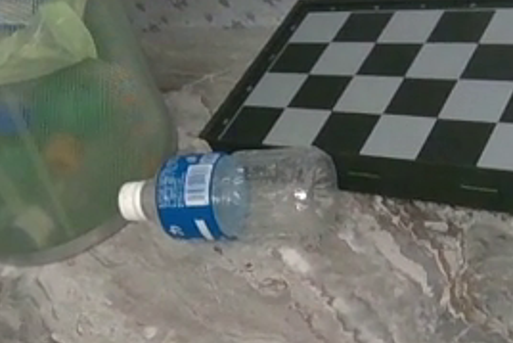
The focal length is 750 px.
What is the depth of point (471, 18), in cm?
55.3
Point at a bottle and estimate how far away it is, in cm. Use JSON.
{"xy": [249, 196], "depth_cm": 50.9}
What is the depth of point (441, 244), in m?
0.483
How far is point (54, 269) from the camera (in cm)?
62.5
